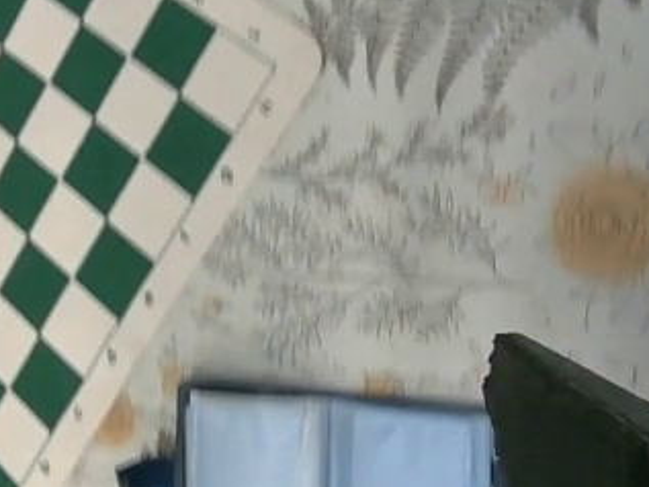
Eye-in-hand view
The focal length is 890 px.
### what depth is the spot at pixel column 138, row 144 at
I'd say 437 millimetres.

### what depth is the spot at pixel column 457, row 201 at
I'd say 379 millimetres.

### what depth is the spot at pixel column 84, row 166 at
I'd say 448 millimetres.

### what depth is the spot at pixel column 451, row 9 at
I'd say 382 millimetres.

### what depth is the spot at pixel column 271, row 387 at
I'd say 409 millimetres.

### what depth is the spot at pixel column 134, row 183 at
I'd say 437 millimetres.

